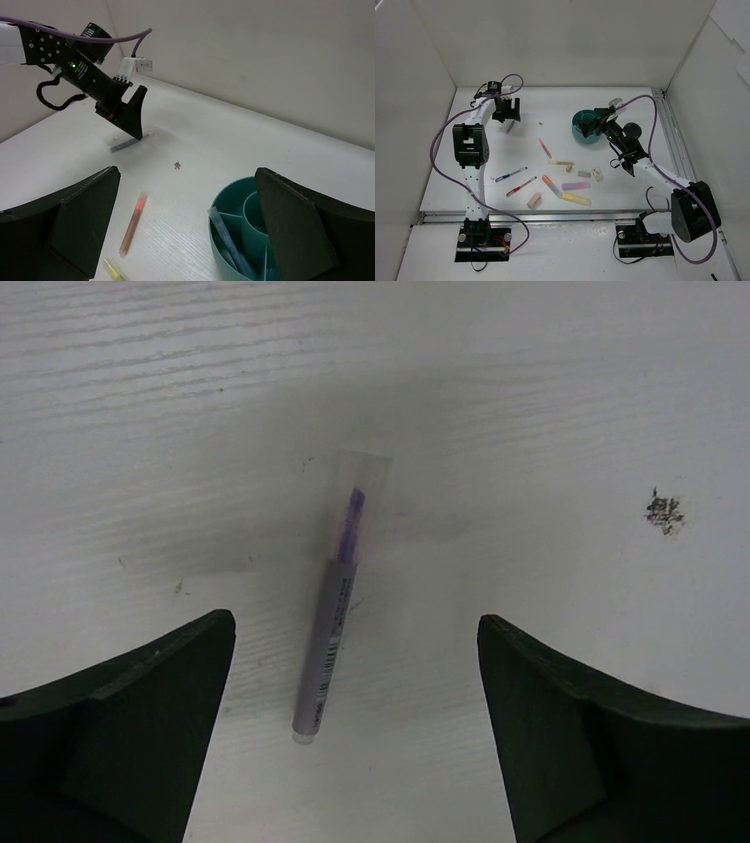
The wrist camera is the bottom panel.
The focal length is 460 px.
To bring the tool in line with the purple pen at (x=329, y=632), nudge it left.
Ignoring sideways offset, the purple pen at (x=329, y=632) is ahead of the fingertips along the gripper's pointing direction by 1.0 cm.
